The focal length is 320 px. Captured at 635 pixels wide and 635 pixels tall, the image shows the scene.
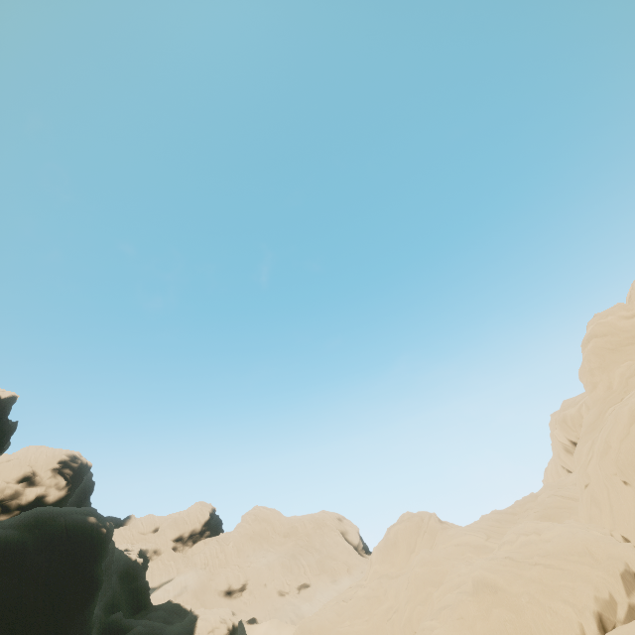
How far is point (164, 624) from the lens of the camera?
41.1 meters

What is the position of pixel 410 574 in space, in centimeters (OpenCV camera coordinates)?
(588, 1632, 2012)

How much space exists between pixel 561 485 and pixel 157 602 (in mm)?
85036

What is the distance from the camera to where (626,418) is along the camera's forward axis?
1552 centimetres

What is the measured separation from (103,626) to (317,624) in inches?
1331

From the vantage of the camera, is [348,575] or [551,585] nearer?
[551,585]

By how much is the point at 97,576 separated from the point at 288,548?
53.4 m

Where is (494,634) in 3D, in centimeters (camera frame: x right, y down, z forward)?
(619, 1108, 1110)

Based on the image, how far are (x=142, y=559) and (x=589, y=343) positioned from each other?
75095 mm

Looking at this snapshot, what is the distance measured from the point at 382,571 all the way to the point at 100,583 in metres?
31.1

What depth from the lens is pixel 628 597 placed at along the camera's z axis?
35.3 ft

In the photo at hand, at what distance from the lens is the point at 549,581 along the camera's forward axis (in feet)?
38.6

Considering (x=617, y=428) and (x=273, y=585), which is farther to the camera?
(x=273, y=585)

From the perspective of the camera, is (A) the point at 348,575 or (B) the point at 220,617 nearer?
(B) the point at 220,617

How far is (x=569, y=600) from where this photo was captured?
35.4ft

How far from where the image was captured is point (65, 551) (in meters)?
35.0

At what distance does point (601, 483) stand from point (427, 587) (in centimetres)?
1092

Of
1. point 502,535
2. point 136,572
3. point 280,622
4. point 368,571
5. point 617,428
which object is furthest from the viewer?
point 280,622

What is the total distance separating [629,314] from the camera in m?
23.4

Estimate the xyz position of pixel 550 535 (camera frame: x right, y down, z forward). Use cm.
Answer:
(1033, 967, 1409)

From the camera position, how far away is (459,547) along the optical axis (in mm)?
19828

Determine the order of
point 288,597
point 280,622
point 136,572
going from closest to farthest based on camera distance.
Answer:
point 136,572, point 280,622, point 288,597

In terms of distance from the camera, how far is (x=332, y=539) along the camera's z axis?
251 ft
